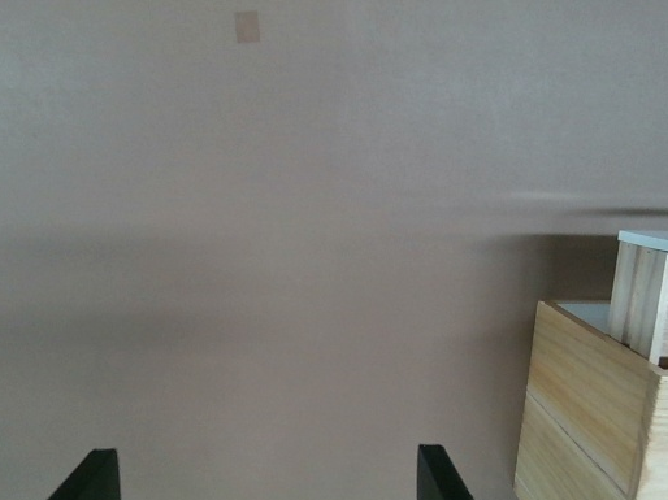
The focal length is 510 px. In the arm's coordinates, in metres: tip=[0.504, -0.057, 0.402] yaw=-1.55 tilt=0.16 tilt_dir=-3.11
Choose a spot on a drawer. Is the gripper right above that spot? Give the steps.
Drawer: pixel (663, 294)
Spot straight below the gripper: (292, 232)
Gap right in the picture ≈ 0.295 m
Gap up in the picture ≈ -0.024 m
Picture right, in the arm's axes = (cos(yaw), sin(yaw)) = (cos(-1.55), sin(-1.55)) = (0.021, -1.000)
Picture up, in the arm's axes = (-sin(yaw), cos(yaw)) = (1.000, 0.021)
Move = gap right × picture right + gap up × picture up = 0.295 × (0.021, -1.000) + (-0.024) × (1.000, 0.021) = (-0.018, -0.296) m
Goal = tip + move = (0.504, -0.057) + (-0.018, -0.296) = (0.486, -0.353) m
Distance to move = √((-0.018)² + (-0.296)²) = 0.297 m
Lined up (within 0.02 m)? 0.297 ≥ 0.02, so no
